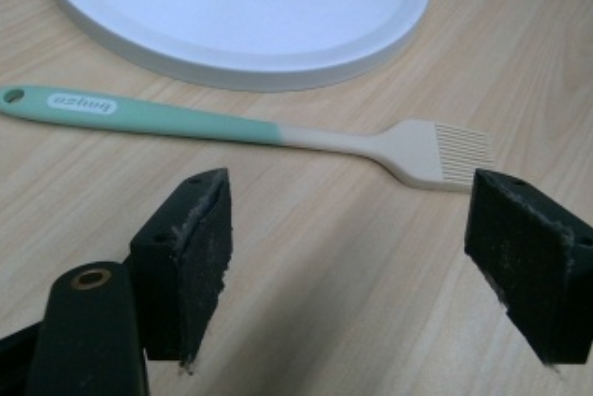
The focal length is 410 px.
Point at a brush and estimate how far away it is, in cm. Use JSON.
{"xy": [431, 154], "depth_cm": 17.2}
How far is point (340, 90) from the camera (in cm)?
19.0
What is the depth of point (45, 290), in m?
0.125
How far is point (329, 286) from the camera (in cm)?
14.3
